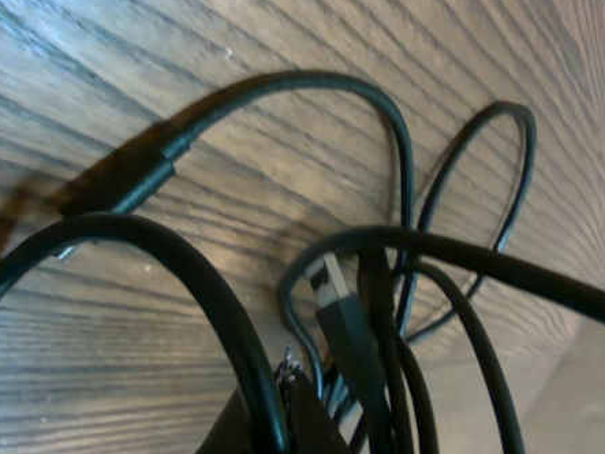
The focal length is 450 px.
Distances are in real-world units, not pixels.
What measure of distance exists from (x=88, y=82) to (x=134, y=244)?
3.4 cm

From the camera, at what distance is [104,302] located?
108 millimetres

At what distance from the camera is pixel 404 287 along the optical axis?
0.672 ft

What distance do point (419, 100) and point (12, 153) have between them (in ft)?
0.425

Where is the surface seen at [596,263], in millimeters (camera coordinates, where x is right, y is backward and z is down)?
(353, -546, 44)

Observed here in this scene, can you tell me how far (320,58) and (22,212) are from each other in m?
0.083

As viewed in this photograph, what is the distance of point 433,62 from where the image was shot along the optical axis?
6.19 inches

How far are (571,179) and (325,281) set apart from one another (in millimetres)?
276

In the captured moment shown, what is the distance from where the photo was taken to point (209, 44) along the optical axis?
98 millimetres

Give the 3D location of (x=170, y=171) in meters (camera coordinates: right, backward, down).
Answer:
(-0.030, -0.099, -0.013)

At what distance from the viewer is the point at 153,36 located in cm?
8.9

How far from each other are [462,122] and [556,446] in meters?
0.731

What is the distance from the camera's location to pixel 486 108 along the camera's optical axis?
19.7 cm

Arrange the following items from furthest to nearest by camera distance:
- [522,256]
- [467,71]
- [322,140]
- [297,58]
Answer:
[522,256] → [467,71] → [322,140] → [297,58]

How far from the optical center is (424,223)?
0.196 m

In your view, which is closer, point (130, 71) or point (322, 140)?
point (130, 71)

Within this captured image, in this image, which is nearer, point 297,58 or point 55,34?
point 55,34

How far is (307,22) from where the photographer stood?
0.114 m

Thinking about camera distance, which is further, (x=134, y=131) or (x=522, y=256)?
(x=522, y=256)

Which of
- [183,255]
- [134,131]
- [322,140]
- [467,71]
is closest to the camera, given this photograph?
[183,255]

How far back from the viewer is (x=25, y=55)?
0.076m

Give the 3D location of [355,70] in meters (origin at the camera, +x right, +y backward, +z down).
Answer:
(0.016, -0.133, -0.046)
